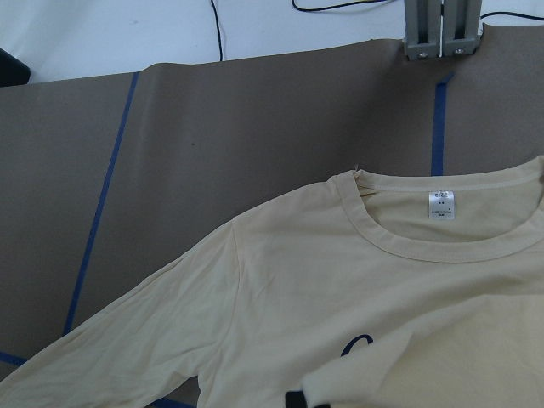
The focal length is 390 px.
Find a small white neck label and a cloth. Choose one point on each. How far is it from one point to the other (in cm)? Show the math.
Small white neck label: at (440, 200), depth ≈ 35.5 cm
Cloth: at (338, 272), depth ≈ 36.8 cm
Offset across the image ≈ 11.3 cm
Depth offset = 36.8 - 35.5 = 1.3 cm
Total distance = √(offset across the image² + depth offset²) = √(11.3² + 1.3²) = 11.4 cm
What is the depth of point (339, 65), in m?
0.441
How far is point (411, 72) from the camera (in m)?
0.406
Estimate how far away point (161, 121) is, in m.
0.512
